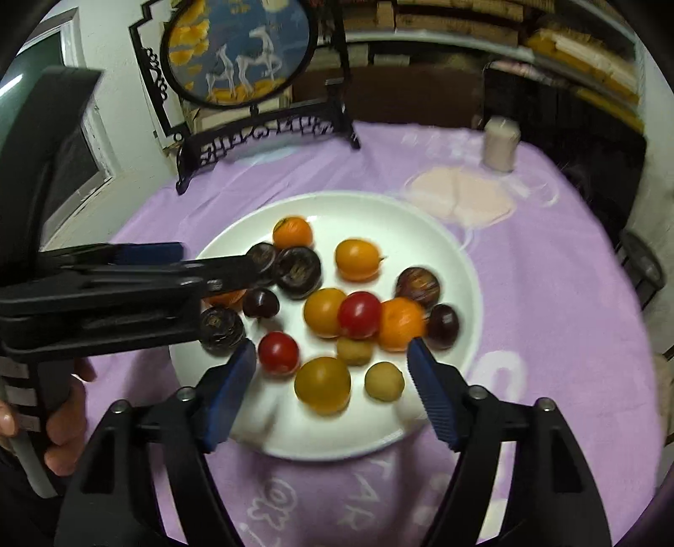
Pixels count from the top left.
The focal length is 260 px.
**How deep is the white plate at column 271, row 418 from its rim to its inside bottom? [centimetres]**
2.9

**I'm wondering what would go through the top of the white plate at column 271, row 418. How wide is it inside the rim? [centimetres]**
24.3

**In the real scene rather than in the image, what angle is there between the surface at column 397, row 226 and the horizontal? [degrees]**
38

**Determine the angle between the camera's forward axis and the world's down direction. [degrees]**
43

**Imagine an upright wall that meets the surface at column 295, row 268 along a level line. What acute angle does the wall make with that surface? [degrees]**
52

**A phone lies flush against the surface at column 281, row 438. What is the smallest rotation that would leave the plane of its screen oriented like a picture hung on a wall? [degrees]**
34

